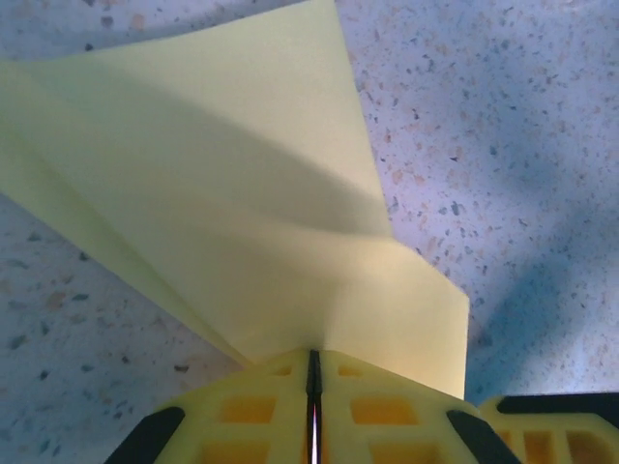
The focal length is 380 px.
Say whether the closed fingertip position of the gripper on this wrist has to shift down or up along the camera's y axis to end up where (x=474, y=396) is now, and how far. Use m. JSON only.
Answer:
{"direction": "down", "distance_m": 0.030}

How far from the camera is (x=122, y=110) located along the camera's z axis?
0.071m

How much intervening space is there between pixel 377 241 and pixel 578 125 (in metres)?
0.114

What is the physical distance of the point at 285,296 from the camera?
9.5 centimetres

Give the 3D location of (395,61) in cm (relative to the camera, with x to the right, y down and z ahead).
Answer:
(2.4, -4.7, 10.3)

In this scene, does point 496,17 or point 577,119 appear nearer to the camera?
point 496,17

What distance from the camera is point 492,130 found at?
0.128 meters

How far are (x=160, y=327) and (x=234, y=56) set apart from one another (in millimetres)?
61

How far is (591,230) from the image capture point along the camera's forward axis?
0.173m

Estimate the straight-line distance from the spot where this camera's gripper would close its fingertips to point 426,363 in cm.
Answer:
5.1

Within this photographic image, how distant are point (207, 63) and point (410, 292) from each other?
0.086m

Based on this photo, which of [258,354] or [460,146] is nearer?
[258,354]

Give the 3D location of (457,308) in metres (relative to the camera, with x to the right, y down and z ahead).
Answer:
(0.052, 0.027, 0.131)

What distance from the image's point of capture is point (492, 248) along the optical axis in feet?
0.448

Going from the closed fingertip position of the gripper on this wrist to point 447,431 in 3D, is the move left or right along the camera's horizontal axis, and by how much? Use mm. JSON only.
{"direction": "right", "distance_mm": 20}

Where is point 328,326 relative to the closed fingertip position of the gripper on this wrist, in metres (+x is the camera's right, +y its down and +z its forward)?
(0.004, -0.008, 0.009)

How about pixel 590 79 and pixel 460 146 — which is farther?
pixel 590 79

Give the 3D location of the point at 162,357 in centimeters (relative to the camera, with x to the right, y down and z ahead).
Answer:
(-3.2, 2.8, 8.2)

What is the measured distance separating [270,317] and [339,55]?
68mm

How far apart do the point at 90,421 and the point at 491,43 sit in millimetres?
152

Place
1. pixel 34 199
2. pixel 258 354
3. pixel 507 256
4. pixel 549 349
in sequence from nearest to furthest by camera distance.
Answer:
pixel 34 199 < pixel 258 354 < pixel 507 256 < pixel 549 349

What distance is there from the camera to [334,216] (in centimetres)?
9.9

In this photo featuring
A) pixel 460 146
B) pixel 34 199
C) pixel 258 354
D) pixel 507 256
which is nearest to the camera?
pixel 34 199

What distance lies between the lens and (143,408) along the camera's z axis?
0.082m

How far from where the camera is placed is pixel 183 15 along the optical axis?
75 mm

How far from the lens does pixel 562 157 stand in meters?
0.152

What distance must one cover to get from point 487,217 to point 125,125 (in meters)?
0.117
